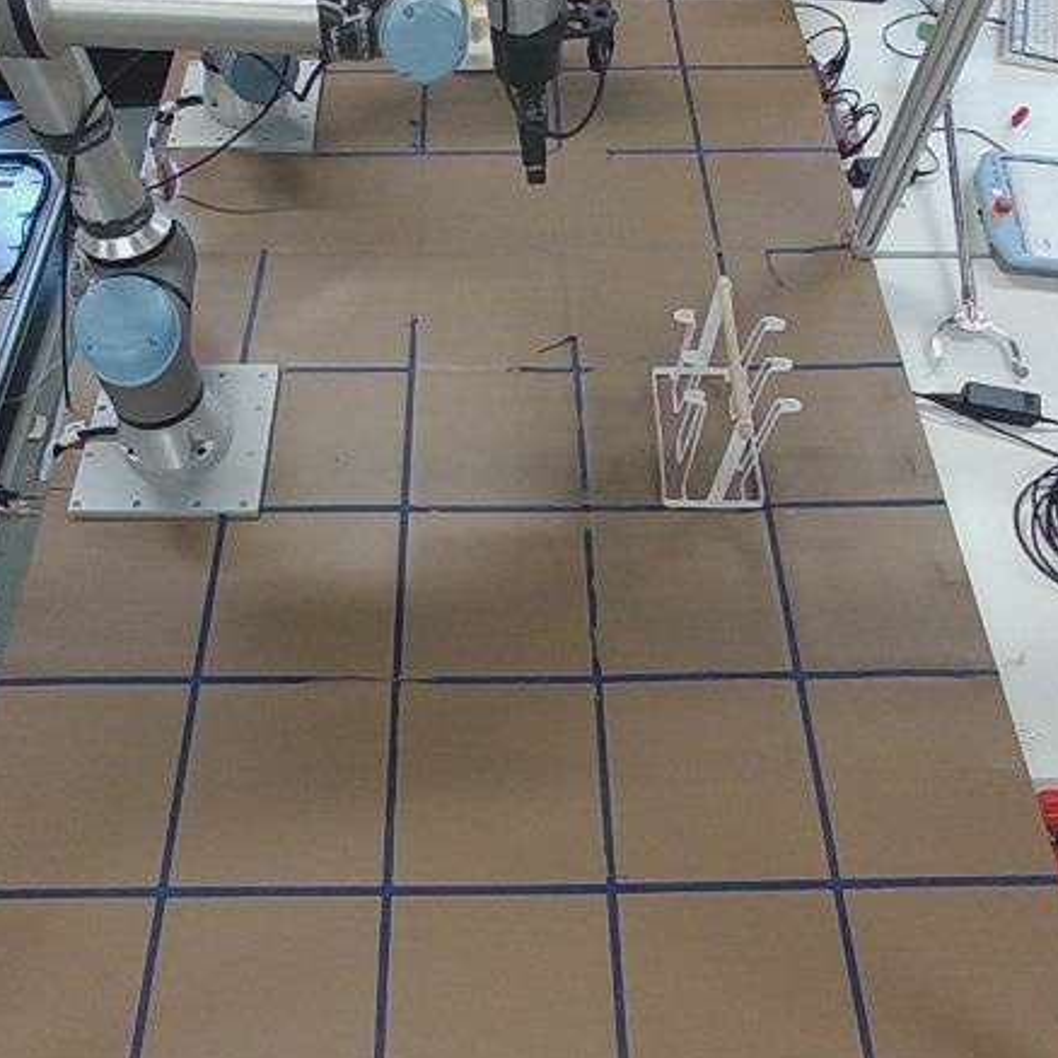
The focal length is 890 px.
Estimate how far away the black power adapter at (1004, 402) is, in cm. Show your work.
Edge pixels: (966, 397), (1042, 408)
Real size ≈ 11.4 cm
Size in the image = √((1042 - 966)² + (408 - 397)²) = 77 px
Depth = focal length · real size / size in the image = 890 · 11.4 / 77 = 131.8 cm
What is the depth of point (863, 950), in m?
0.909
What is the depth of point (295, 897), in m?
0.941
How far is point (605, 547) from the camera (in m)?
1.146
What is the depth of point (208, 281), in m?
1.388
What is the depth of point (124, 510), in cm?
118.0
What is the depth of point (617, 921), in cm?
92.9
